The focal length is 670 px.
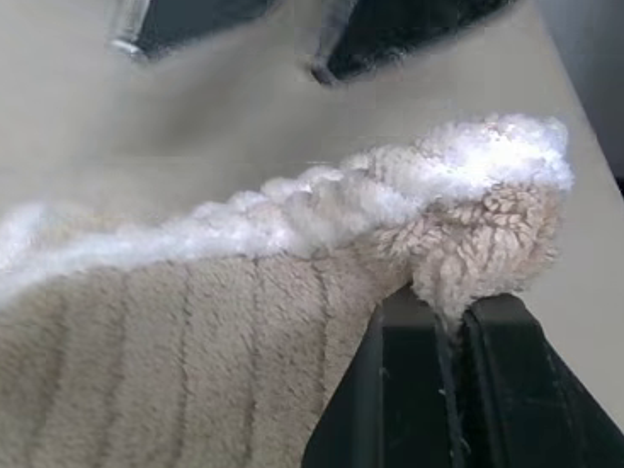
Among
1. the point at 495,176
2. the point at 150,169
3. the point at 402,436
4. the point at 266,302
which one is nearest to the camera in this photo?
the point at 402,436

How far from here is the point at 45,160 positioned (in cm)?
21.1

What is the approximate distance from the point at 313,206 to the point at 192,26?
0.041 metres

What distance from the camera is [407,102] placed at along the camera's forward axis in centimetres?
21.5

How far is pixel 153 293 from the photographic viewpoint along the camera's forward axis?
0.122m

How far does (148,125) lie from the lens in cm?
21.8

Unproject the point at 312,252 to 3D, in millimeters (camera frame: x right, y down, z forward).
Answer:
(0, 3, 115)

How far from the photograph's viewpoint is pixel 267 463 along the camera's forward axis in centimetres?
9.7

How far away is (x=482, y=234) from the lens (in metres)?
0.084

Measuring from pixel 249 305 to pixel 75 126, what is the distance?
13.3 cm

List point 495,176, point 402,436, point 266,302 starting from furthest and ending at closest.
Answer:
point 266,302, point 495,176, point 402,436

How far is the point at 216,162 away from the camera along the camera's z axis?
20.4 centimetres

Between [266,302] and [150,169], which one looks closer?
[266,302]

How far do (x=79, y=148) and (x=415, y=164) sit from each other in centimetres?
14.9

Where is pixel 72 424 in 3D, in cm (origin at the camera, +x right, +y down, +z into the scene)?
(-3.9, 3.1, 11.3)

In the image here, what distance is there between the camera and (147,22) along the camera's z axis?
12.0 centimetres

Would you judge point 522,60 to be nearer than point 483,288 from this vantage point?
No

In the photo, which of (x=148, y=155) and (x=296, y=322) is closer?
(x=296, y=322)

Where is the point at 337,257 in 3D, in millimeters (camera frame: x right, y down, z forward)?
(4, 4, 112)

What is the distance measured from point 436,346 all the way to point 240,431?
4.2cm

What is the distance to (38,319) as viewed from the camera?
4.89 inches

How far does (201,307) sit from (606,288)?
0.347 ft
